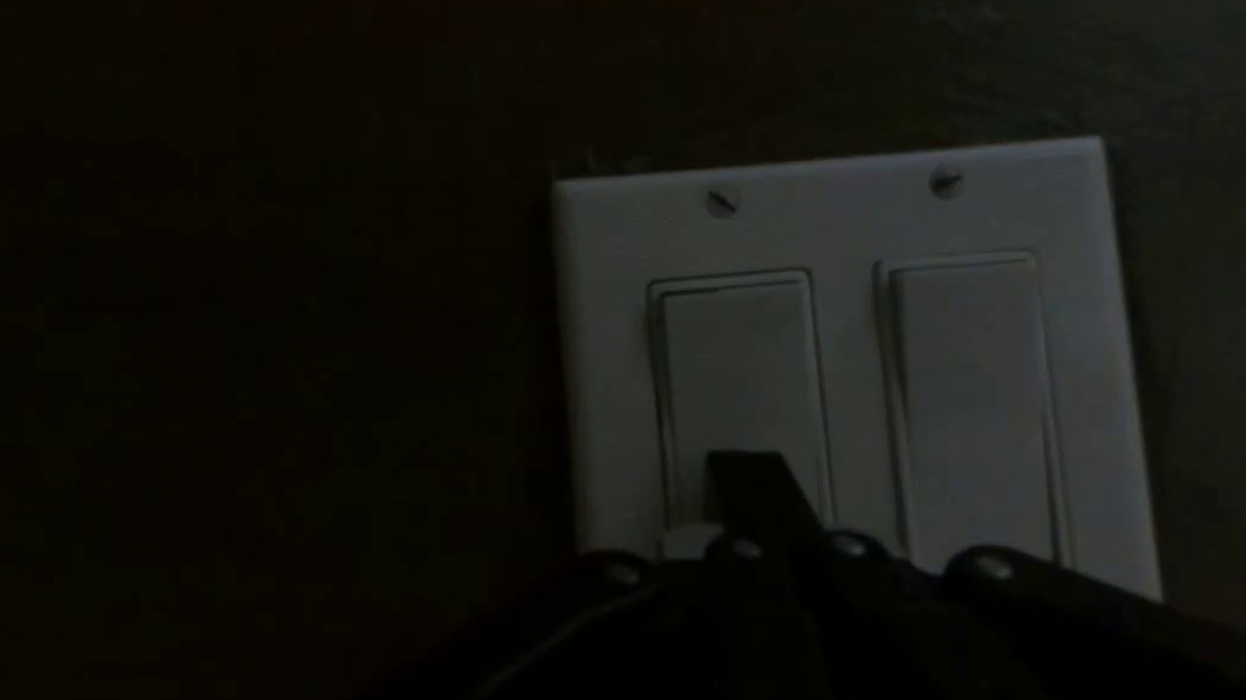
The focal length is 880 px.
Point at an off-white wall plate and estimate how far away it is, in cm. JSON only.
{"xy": [607, 363], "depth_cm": 17.0}
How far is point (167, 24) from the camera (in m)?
0.175
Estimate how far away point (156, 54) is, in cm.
17.5
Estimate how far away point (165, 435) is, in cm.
17.1
